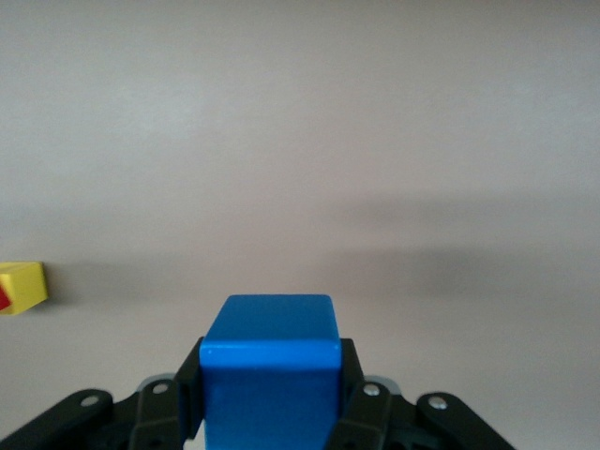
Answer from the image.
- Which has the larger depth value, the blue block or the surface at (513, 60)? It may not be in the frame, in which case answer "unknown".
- The surface at (513, 60).
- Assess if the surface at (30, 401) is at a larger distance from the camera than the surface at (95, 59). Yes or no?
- Yes.
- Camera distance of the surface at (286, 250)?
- ~0.429 metres.
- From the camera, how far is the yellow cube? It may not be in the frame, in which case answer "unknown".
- ~0.416 metres.
